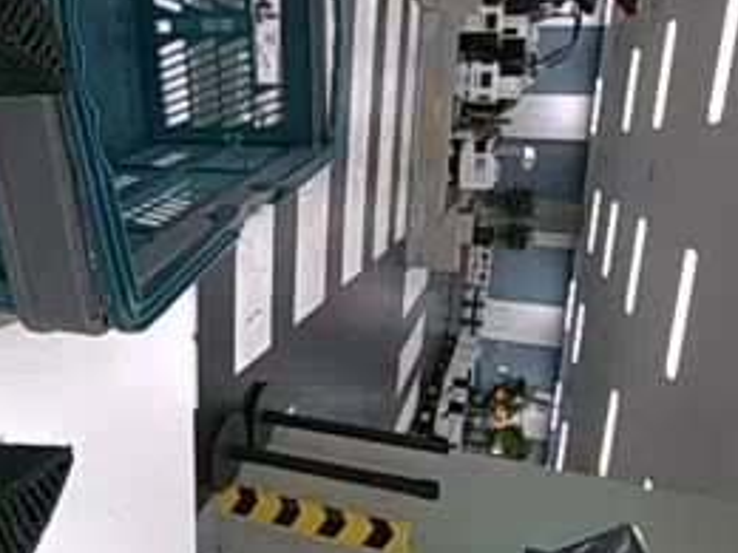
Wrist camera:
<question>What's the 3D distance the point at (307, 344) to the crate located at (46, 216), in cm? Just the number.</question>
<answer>343.3</answer>
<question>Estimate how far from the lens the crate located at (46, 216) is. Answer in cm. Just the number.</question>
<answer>20.1</answer>
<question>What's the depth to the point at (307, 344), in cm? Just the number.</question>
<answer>359.9</answer>
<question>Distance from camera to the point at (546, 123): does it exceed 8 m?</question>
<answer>Yes</answer>
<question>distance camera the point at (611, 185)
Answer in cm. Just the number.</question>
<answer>1068.8</answer>
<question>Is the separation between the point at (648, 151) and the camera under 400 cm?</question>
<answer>No</answer>
